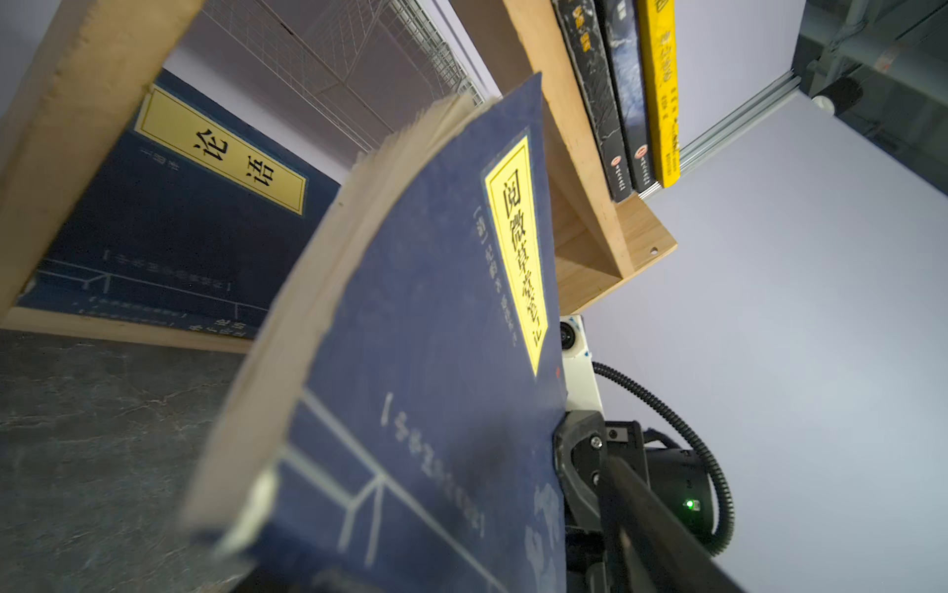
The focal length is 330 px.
The dark navy book @ (185,233), left or right of the fingertips, and how much in millimetres? Just the number. Use signs: + is right. -> -152
How far does the arm still need to advance before the fingertips are even with the narrow yellow label @ (169,122) in millimetres? Just the number. -> 146
Estimate the gripper-frame move that brings the fingertips to the yellow book @ (659,93). (in millimetres) Just the number. Use signs: + is right and down and forward. -> [89, -95, 119]
Is the narrow yellow label @ (169,122) leftward or rightward of the gripper? -> left
With 80 millimetres more along my pointing direction, would I still be short of the dark navy book @ (185,233)? -> Yes
